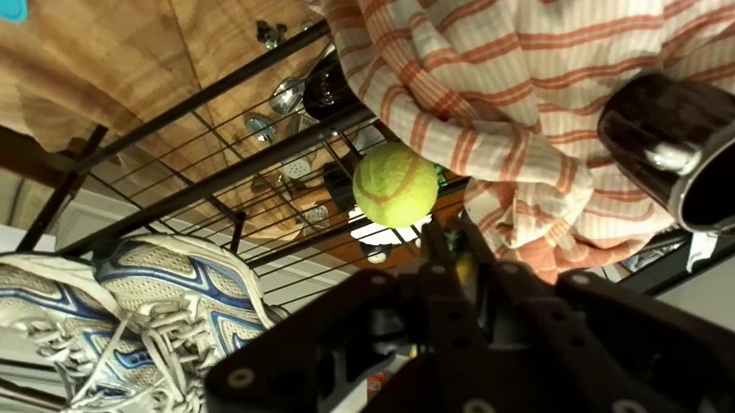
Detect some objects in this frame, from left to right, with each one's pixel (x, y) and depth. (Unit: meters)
1. white blue sneaker: [55, 303]; 0.364 m
2. white blue sneaker: [194, 303]; 0.372 m
3. metal spoon: [258, 125]; 0.652 m
4. black wire rack: [263, 193]; 0.776 m
5. metal spoon: [288, 94]; 0.617 m
6. yellow tennis ball: [394, 187]; 0.285 m
7. striped cloth: [510, 96]; 0.253 m
8. dark brown mug: [674, 140]; 0.227 m

